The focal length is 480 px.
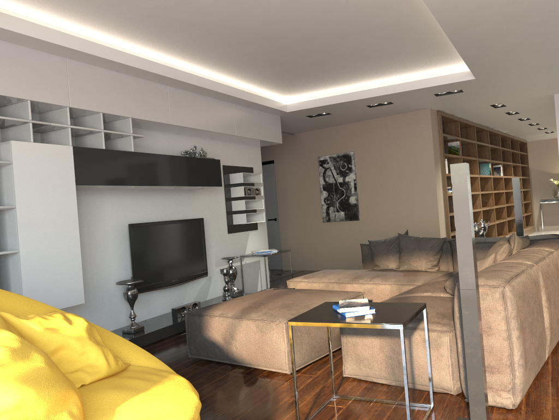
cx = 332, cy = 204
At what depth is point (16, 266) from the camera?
11.4ft

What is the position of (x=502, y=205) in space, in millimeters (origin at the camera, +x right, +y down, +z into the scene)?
(3698, 3, 10434)

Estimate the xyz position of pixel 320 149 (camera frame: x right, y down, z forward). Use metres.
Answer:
(-0.21, -0.99, 8.51)

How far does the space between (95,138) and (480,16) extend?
3392mm

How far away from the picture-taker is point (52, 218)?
3.71 m

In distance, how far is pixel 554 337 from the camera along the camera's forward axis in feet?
10.5

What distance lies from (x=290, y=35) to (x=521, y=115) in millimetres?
5771

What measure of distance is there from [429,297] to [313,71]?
10.6 feet

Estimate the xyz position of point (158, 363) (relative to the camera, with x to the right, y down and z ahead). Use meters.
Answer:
(-0.90, 0.82, 2.47)

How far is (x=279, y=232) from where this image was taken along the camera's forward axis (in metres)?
9.10

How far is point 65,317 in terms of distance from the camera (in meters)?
2.23

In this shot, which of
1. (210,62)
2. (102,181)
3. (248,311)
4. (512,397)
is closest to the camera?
(512,397)

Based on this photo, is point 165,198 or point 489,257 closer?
point 489,257

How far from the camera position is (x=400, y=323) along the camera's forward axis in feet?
7.17

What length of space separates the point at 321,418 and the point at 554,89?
19.4 ft

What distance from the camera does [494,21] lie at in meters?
3.87

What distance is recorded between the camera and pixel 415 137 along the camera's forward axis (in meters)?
7.50

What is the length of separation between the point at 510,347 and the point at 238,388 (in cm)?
170

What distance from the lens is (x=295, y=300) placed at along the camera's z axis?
3.67 meters

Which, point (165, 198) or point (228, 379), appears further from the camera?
point (165, 198)

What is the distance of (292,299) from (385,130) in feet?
15.3

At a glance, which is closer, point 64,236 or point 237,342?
point 237,342

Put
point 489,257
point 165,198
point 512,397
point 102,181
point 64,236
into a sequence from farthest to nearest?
point 165,198 → point 102,181 → point 64,236 → point 489,257 → point 512,397
